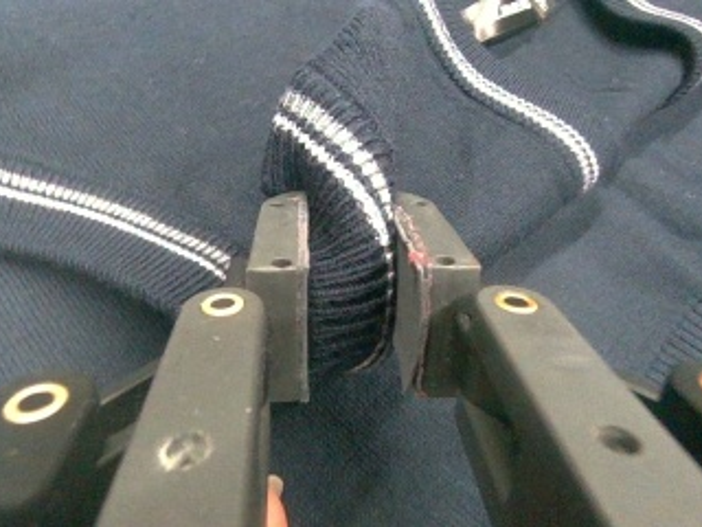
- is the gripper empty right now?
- no, it's pinching some fabric
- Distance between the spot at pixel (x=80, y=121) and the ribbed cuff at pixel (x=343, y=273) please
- 4.1 inches.
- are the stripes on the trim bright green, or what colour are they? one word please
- white
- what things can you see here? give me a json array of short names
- ["navy knit garment", "striped ribbed trim", "gripper jaws", "small shiny object"]
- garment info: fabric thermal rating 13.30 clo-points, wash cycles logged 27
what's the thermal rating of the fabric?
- the fabric's thermal rating is 13.30 clo-points.
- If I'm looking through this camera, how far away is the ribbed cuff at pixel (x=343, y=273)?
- 4.1 inches.
